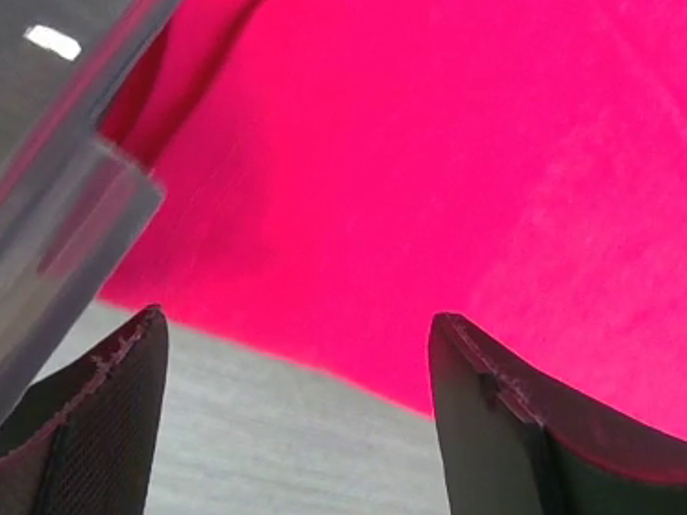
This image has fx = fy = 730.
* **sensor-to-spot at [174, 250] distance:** 17.7 cm
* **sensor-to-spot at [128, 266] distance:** 17.2 cm
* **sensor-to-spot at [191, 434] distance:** 20.0 cm
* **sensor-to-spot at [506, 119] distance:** 22.0 cm
